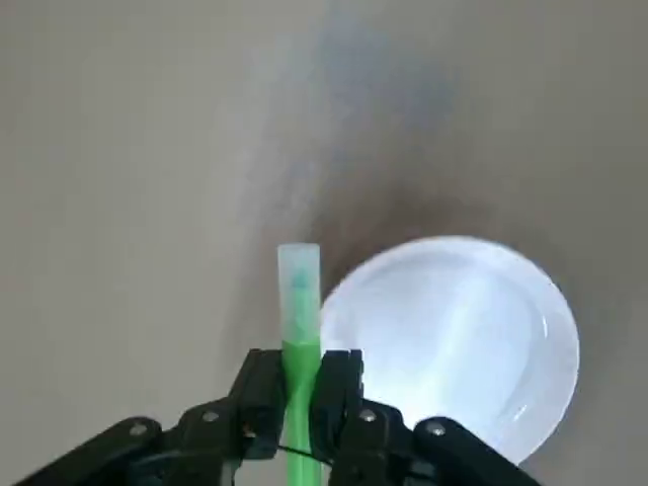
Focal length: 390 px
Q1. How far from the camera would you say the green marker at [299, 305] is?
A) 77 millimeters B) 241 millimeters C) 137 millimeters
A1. C)

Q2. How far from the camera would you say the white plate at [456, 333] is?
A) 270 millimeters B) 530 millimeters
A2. A)

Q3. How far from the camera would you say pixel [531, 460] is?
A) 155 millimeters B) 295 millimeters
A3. B)

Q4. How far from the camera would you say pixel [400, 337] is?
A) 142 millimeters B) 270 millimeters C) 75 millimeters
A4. B)

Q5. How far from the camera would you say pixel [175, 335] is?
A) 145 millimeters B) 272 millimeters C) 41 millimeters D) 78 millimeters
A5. B)

